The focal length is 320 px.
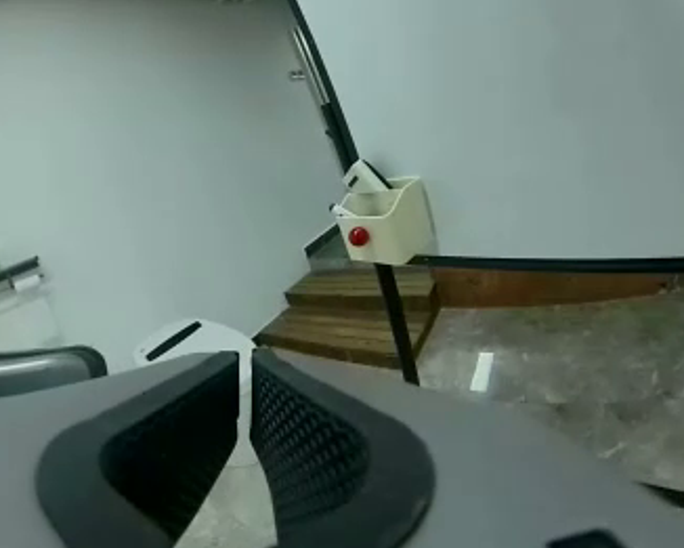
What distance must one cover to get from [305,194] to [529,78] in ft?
7.159

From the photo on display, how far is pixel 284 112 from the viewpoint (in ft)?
7.313

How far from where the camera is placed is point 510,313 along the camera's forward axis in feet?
5.411

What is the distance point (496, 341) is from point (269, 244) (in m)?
1.409

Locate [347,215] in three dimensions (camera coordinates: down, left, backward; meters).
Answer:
(-0.092, -0.010, -0.512)

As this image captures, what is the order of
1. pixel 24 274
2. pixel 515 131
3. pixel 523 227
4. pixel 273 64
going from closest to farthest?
1. pixel 515 131
2. pixel 523 227
3. pixel 24 274
4. pixel 273 64

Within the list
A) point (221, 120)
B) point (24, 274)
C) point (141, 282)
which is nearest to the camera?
point (24, 274)

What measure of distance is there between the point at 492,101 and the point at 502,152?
0.064 meters

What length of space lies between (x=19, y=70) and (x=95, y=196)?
2.441 ft

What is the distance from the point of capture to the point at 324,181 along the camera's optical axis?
2596 millimetres

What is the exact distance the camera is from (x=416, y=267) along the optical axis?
77.71 inches

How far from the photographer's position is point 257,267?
199.8cm

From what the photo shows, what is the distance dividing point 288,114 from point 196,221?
1.241 metres

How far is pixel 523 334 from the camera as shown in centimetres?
151.3

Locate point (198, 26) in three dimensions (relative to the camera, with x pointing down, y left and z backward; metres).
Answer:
(-1.659, 0.893, -1.555)

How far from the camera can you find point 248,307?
1938mm

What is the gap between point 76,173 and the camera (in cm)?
106.0

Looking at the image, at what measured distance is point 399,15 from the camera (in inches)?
13.94

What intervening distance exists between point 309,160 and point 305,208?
0.420m

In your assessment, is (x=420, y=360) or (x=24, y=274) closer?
(x=24, y=274)

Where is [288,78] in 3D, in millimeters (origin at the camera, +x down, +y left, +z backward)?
(-1607, 376, -2291)

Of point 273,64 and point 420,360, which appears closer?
point 420,360

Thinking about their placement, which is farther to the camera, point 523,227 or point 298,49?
point 298,49
